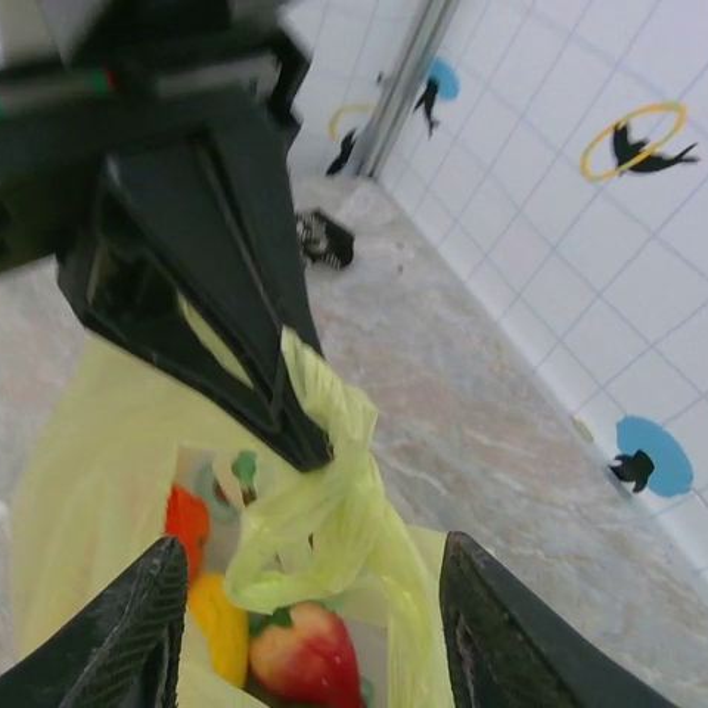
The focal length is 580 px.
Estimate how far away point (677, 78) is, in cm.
53.0
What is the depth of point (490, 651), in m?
0.071
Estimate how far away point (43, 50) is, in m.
0.128
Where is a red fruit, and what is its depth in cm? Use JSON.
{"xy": [304, 663], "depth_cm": 32.7}
